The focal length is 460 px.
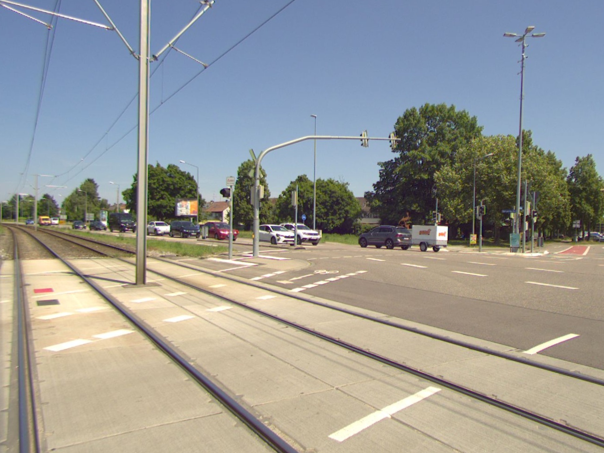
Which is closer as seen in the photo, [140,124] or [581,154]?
[140,124]

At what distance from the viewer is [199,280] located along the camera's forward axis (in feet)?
40.5

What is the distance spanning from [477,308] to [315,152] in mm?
38785

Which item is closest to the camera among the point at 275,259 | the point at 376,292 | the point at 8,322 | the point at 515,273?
the point at 8,322

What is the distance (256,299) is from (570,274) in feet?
33.1

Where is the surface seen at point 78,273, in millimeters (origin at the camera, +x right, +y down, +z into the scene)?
(-6533, 1346, 13906)

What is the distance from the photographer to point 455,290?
34.2ft

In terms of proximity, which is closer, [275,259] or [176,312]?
[176,312]

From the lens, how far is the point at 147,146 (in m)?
11.5

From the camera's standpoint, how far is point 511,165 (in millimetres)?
47551

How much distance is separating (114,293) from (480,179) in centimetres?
4286

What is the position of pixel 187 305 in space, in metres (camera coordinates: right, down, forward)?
(-2.11, 1.41, 8.70)

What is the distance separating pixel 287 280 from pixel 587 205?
76.4 m

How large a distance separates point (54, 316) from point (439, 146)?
65.0 m

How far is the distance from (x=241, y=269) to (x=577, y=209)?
76.2m

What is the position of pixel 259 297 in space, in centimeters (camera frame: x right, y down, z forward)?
(-90, 148, 1004)

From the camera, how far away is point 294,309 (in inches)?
325

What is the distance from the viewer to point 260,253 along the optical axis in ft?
77.6

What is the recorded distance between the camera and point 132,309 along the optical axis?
825 centimetres

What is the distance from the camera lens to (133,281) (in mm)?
11982

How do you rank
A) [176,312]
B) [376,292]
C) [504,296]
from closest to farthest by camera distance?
[176,312]
[504,296]
[376,292]

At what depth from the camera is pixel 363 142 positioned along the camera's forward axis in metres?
25.4

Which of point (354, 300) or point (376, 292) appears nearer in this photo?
point (354, 300)
